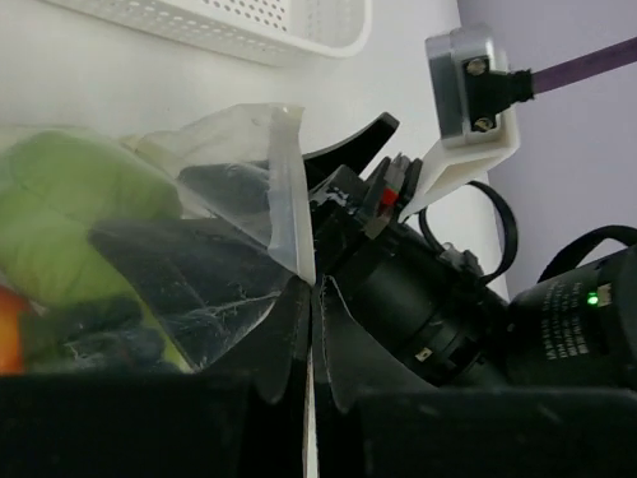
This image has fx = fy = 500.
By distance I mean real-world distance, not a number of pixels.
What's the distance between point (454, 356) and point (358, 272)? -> 5.4 centimetres
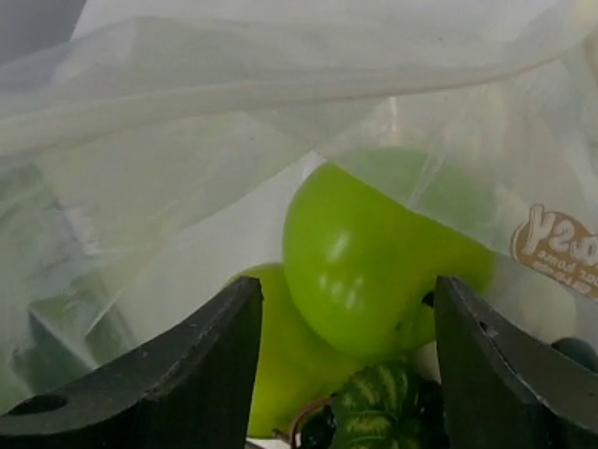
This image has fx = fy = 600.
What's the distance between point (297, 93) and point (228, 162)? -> 6.5 centimetres
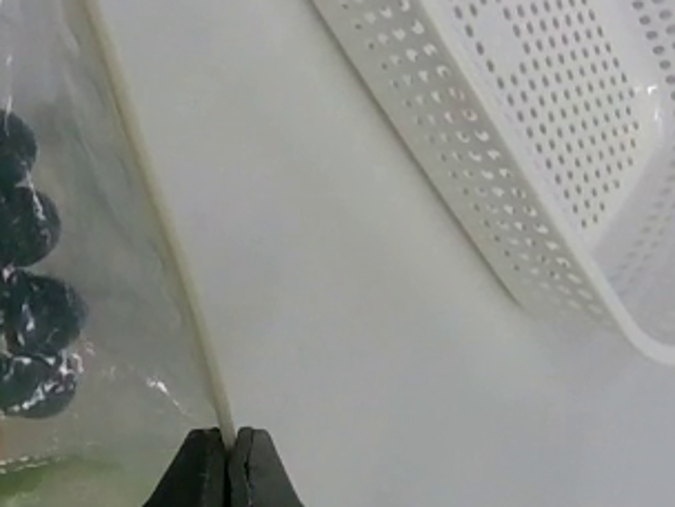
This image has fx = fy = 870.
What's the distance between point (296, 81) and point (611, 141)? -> 24.5 centimetres
